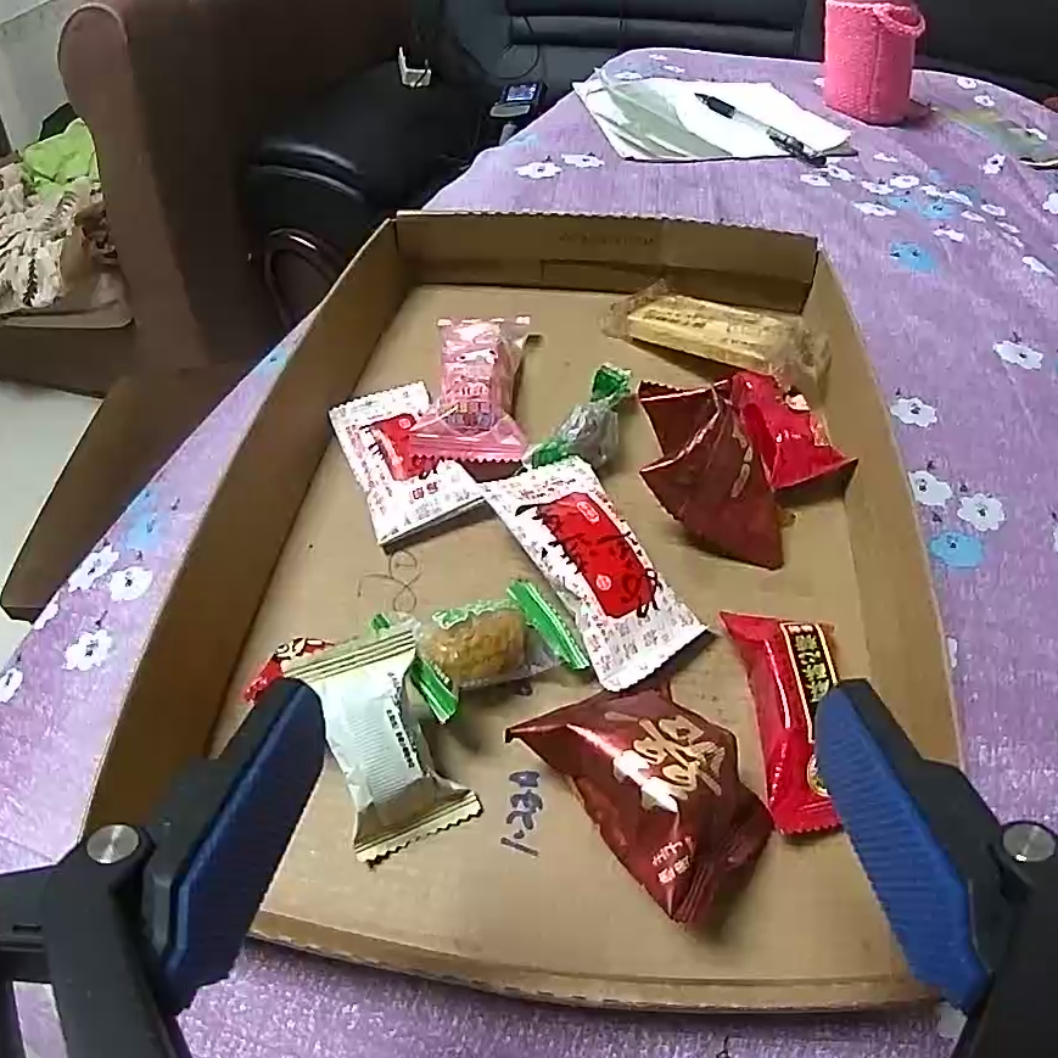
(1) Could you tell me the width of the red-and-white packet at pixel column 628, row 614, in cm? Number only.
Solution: 2.8
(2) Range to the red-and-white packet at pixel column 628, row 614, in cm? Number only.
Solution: 20.9
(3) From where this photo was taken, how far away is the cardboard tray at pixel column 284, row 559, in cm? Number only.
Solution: 24.0
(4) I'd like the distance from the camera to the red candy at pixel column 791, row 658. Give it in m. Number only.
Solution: 0.192
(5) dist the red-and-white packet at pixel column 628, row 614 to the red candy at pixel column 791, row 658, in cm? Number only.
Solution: 4.8
